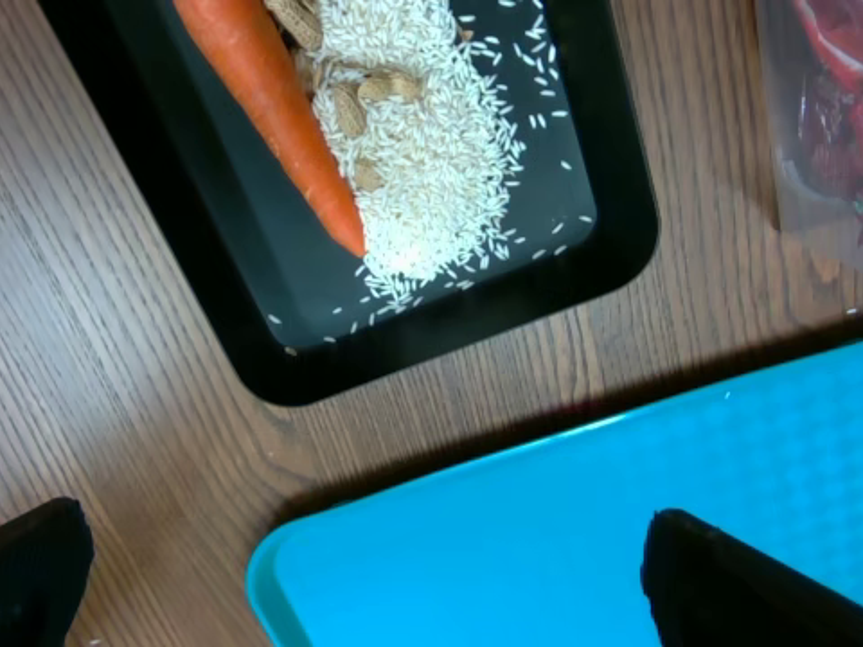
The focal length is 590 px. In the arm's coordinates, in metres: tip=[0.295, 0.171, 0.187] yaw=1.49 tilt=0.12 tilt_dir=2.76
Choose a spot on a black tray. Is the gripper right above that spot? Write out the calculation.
Black tray: at (265, 266)
Where the gripper would land: (354, 259)
Error right in the picture ≈ -0.042 m
Error up in the picture ≈ -0.003 m
Picture right, in the arm's axes = (cos(yaw), sin(yaw)) = (cos(1.49), sin(1.49)) = (0.081, 0.997)
Picture up, in the arm's axes = (-sin(yaw), cos(yaw)) = (-0.997, 0.081)
Move = error right × picture right + error up × picture up = -0.042 × (0.081, 0.997) + (-0.003) × (-0.997, 0.081) = (0.000, -0.042) m
New position = tip + move = (0.295, 0.171) + (0.000, -0.042) = (0.295, 0.129) m
Distance to move = √(0.000² + (-0.042)²) = 0.042 m
Lined up (within 0.02 m)? 0.042 ≥ 0.02, so no
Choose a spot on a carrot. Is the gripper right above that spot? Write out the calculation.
Carrot: at (229, 26)
Where the gripper would land: (354, 259)
Error right in the picture ≈ -0.046 m
Error up in the picture ≈ 0.096 m
Picture right, in the arm's axes = (cos(yaw), sin(yaw)) = (cos(1.49), sin(1.49)) = (0.081, 0.997)
Picture up, in the arm's axes = (-sin(yaw), cos(yaw)) = (-0.997, 0.081)
Move = error right × picture right + error up × picture up = -0.046 × (0.081, 0.997) + 0.096 × (-0.997, 0.081) = (-0.099, -0.038) m
New position = tip + move = (0.295, 0.171) + (-0.099, -0.038) = (0.196, 0.133) m
Distance to move = √((-0.099)² + (-0.038)²) = 0.106 m
Lined up (within 0.02 m)? 0.106 ≥ 0.02, so no
